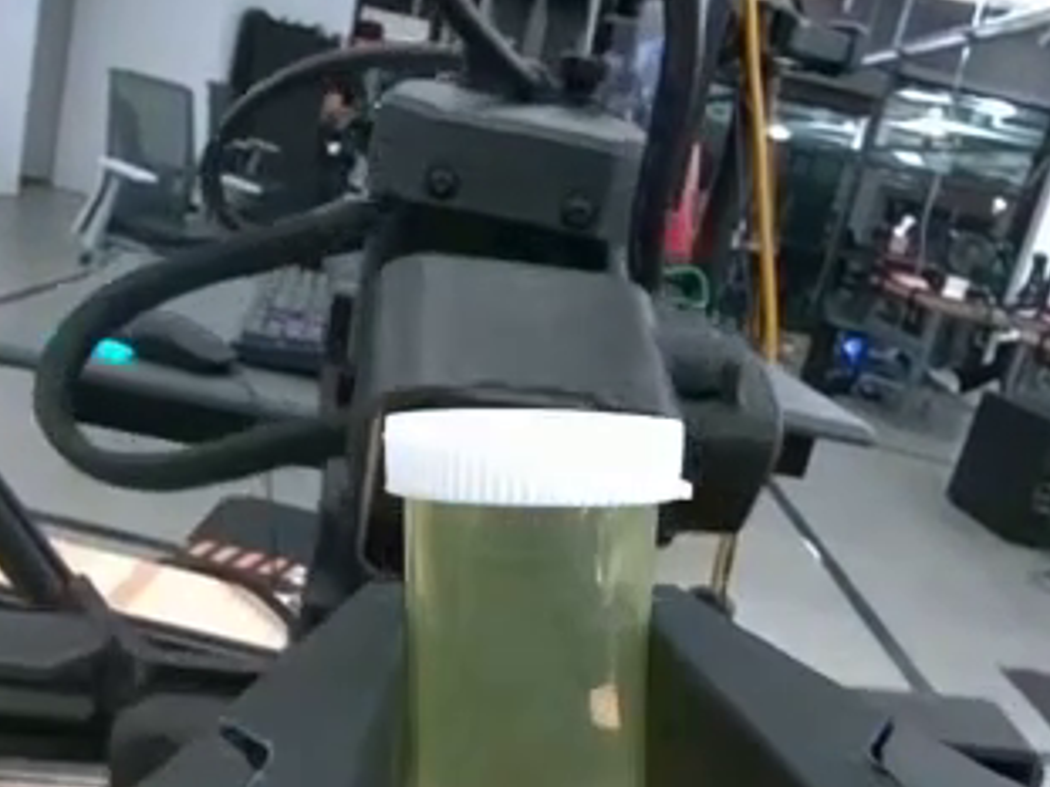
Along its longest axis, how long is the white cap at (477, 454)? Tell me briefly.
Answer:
2.5 centimeters or so.
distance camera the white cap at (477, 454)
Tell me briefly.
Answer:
Somewhere near 8.8 centimeters.
